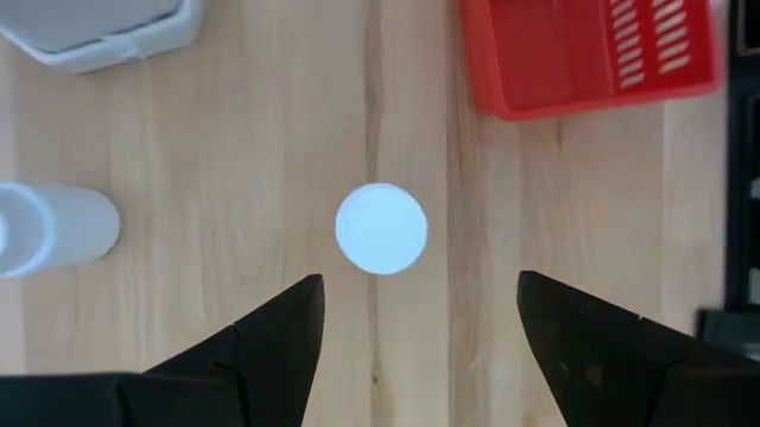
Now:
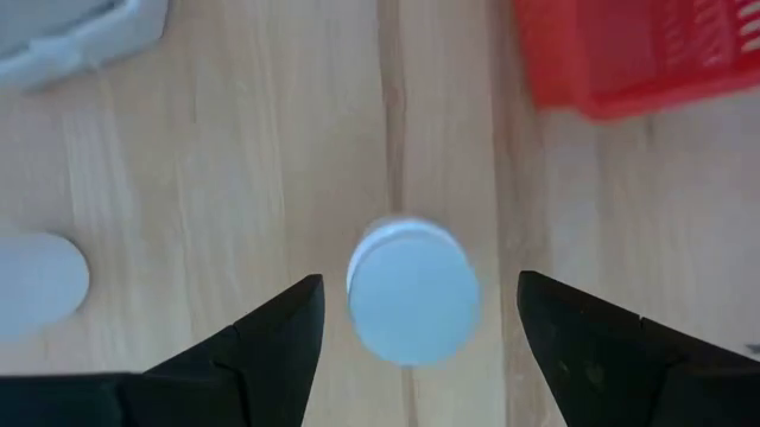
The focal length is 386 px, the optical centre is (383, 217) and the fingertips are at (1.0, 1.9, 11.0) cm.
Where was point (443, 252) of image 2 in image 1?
[407, 207]
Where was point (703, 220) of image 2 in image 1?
[598, 211]
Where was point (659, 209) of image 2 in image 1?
[566, 200]
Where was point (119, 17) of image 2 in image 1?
[171, 23]
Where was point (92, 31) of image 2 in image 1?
[150, 32]
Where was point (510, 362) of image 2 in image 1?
[453, 309]
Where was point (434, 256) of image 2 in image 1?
[401, 211]
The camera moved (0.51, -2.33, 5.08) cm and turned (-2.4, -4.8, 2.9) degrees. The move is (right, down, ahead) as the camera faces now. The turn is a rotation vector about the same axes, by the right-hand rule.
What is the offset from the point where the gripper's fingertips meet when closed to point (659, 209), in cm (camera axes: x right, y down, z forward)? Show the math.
In image 1: (566, 200)
Lens distortion: small
With the camera's turn undone = (566, 200) rotated by (2.4, 4.8, -2.9) degrees = (606, 172)
Shift in x = 606 - 659 = -53 px
Pixels from centre = 606 - 383 = 223 px
Depth = (focal length × move right - pixels from centre × move ahead) / shift = (386 × 0.51 - 223 × 5.08) / (-53) = (196.86 - 1132.84) / (-53) = -935.98 / (-53) = 17.7 cm
Right of the camera ≈ 12.9 cm
Down from the camera ≈ -0.4 cm
From the fingertips = (right, down, depth) - fingertips = (12.9, -0.4, 17.7) - (1.0, 1.9, 11.0) = (11.9, -2.3, 6.7) cm
Between the fingers? no
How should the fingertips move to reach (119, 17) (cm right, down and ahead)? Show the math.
In image 1: (171, 23)
Lens distortion: small
With the camera's turn undone = (171, 23) rotated by (2.4, 4.8, -2.9) degrees = (198, 21)
Shift in x = 198 - 119 = 79 px
Pixels from centre = 198 - 383 = -185 px
Depth = (focal length × move right - pixels from centre × move ahead) / shift = (386 × 0.51 - (-185) × 5.08) / 79 = (196.86 - (-939.8)) / 79 = 1136.66 / 79 = 14.4 cm
Right of the camera ≈ -10.0 cm
Down from the camera ≈ -7.6 cm
From the fingertips = (right, down, depth) - fingertips = (-10.0, -7.6, 14.4) - (1.0, 1.9, 11.0) = (-11.0, -9.5, 3.4) cm
Between the fingers? no
